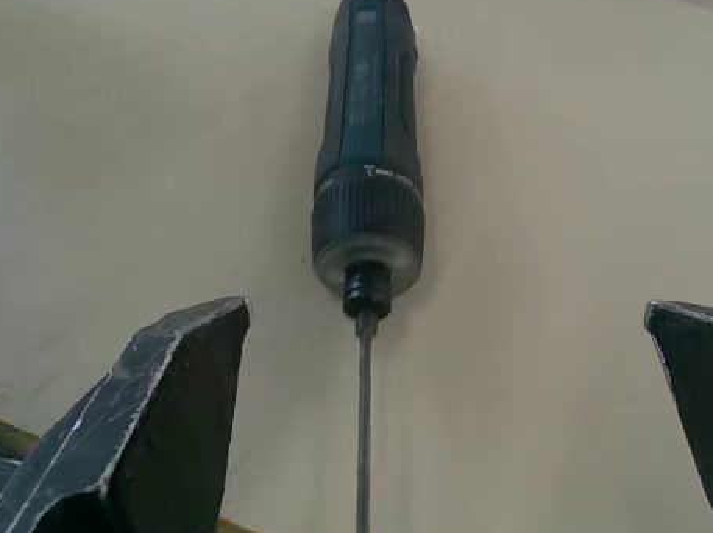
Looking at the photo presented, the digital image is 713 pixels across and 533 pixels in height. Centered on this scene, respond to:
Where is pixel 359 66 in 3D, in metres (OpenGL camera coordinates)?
(0.002, 0.080, -0.242)

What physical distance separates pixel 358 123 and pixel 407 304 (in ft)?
0.22

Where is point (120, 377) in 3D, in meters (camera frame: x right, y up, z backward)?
(-0.026, -0.012, -0.071)

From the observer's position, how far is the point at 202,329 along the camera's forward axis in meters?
0.08

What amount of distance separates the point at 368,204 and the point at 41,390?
11.0cm

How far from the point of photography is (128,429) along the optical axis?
0.06 meters

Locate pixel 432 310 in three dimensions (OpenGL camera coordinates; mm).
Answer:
(26, -15, -203)

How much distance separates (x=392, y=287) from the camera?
0.20 m

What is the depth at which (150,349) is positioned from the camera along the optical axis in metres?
0.07

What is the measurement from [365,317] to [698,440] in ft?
0.37

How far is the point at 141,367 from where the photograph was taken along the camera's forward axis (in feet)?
0.24

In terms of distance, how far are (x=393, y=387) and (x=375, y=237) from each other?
0.152ft

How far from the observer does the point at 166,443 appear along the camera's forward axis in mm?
70

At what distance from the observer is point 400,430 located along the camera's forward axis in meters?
0.18

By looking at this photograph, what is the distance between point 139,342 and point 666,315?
0.08 meters

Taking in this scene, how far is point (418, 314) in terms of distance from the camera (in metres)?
0.20

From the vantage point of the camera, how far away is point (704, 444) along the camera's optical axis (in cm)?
8.4

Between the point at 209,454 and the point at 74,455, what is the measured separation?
0.90 inches
